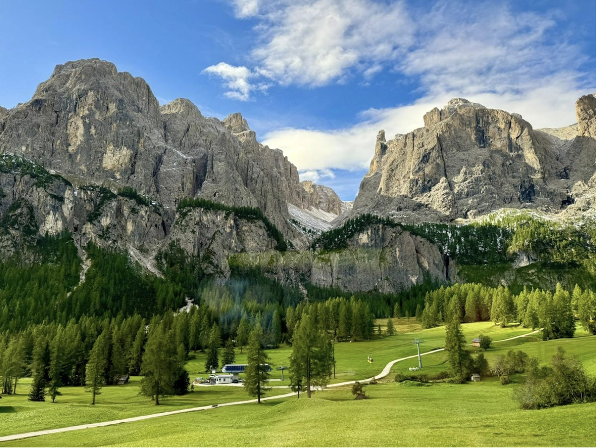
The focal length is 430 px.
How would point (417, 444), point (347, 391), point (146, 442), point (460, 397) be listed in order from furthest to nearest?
point (347, 391) → point (460, 397) → point (146, 442) → point (417, 444)

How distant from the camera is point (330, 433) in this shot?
37508mm

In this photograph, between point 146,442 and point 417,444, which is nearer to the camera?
point 417,444

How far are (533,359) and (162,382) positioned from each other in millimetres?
56121

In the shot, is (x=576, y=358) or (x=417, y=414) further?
(x=576, y=358)

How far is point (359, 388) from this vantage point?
199 feet

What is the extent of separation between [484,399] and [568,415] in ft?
55.6

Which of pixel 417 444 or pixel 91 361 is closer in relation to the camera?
pixel 417 444

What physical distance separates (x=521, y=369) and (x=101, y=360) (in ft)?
231

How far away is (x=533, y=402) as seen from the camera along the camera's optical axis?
44.4m

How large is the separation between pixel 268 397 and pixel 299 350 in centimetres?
988

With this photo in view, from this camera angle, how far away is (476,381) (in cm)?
6922

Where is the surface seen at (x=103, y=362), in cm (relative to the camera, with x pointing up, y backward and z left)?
(-2434, -7534, 3413)

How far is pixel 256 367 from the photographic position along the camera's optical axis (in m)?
67.2

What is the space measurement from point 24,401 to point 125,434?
126 ft

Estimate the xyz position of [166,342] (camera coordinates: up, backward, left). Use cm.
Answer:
(-2087, -7566, 2321)

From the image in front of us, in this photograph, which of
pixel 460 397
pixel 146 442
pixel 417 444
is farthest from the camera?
pixel 460 397

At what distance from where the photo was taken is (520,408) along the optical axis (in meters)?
45.0

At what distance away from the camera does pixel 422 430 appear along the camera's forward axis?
3567 centimetres

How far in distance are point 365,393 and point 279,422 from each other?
2004 cm

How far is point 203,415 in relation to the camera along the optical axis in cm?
5413

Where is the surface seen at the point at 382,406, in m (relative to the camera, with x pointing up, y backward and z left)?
(-21.10, -49.63, -9.68)

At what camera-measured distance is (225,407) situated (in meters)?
61.1
